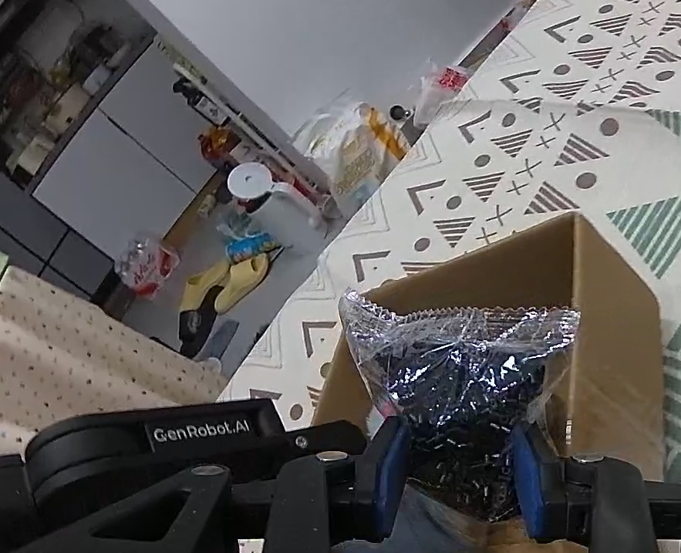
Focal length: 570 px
depth of pixel [271, 524]
1: 7.4 cm
2: 15.7 cm

1: 7.4 cm

how far away is pixel [519, 72] from the camera in this shot
1: 54.6 cm
2: 97.1 cm

1: 54.6 cm

How far does pixel [12, 93] lie from the point of view of this shot?
1: 246.6 cm
2: 671.9 cm
3: 407.1 cm

1: 246.6 cm

Calculate the distance from pixel [665, 156] to pixel [12, 93].
1: 435.6 cm
2: 298.0 cm

2: 298.0 cm

Guess how far pixel [592, 32] is from the lens.
1: 49.2 cm
2: 32.7 cm

1: 49.2 cm

Pixel [271, 524] and pixel [592, 32]: distance?
1: 246.8 cm
2: 117.7 cm
3: 56.1 cm
4: 26.7 cm

3: 56.1 cm

Tell which is farther away: pixel [311, 45] or pixel [284, 272].
1: pixel [311, 45]
2: pixel [284, 272]

2: pixel [284, 272]

Give an estimate of the distance between pixel [284, 272] and pixel [519, 72].
1: 119.9 cm
2: 41.0 cm
3: 70.1 cm

1: 119.9 cm

